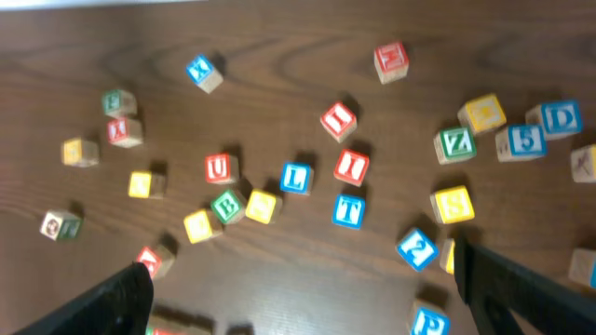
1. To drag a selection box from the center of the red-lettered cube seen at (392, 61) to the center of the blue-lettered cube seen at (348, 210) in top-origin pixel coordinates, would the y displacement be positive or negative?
positive
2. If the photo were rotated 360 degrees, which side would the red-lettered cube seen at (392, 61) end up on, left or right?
right
